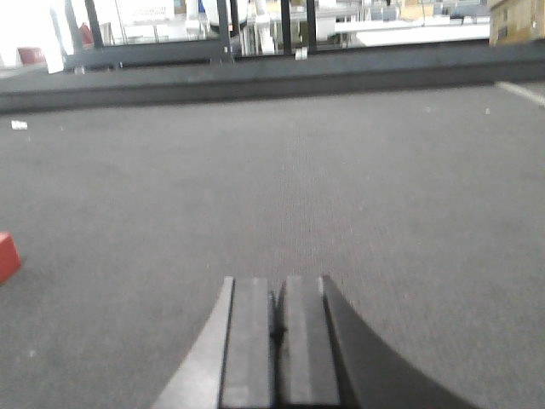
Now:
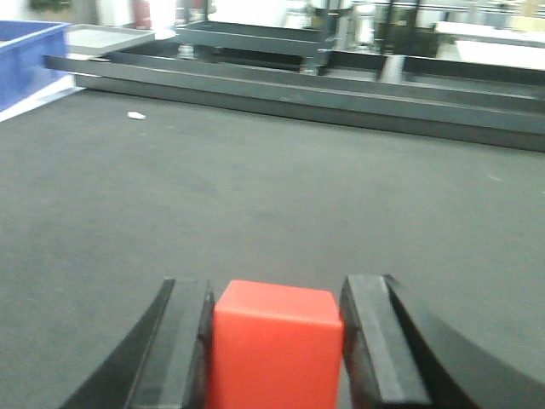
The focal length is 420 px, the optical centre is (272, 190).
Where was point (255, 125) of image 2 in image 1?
[164, 112]
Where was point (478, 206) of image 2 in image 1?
[420, 132]
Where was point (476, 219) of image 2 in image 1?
[423, 141]
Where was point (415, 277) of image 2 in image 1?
[377, 200]
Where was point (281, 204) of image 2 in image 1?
[205, 169]
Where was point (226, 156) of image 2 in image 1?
[132, 141]
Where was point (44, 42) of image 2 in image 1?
out of view
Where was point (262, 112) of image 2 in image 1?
[171, 101]
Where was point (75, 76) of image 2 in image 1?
out of view
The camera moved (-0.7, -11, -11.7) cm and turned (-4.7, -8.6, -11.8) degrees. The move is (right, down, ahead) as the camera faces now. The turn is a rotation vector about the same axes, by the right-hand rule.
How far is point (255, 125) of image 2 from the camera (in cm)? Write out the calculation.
Match in image 1: (164, 112)
Lens distortion: small
Corrected for the turn = (164, 112) rotated by (4.7, 8.6, 11.8) degrees = (249, 64)
Parallax in y = 64 − 125 = -61 px
Pixels from centre = 64 − 190 = -126 px
Depth = (focal length × move down − pixels from centre × move ahead) / parallax = (420 × (-11) − (-126) × (-11.7)) / (-61) = (-4620 − 1474.2) / (-61) = -6094.2 / (-61) = 99.9 cm
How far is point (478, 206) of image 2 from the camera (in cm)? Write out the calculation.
Match in image 1: (420, 132)
Lens distortion: small
Corrected for the turn = (420, 132) rotated by (4.7, 8.6, 11.8) degrees = (511, 132)
Parallax in y = 132 − 206 = -74 px
Pixels from centre = 132 − 190 = -58 px
Depth = (focal length × move down − pixels from centre × move ahead) / parallax = (420 × (-11) − (-58) × (-11.7)) / (-74) = (-4620 − 678.6) / (-74) = -5298.6 / (-74) = 71.6 cm
